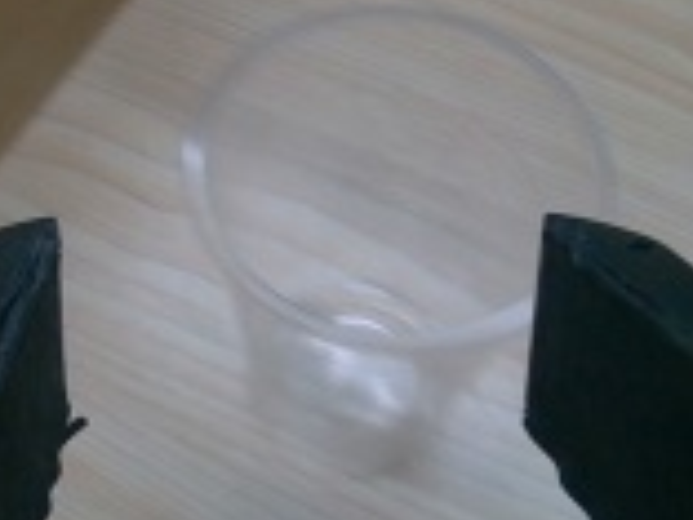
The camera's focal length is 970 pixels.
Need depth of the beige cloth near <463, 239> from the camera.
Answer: no beige cloth visible
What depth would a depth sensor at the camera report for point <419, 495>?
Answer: roughly 236 mm
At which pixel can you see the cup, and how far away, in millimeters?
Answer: <402, 197>, 260 mm
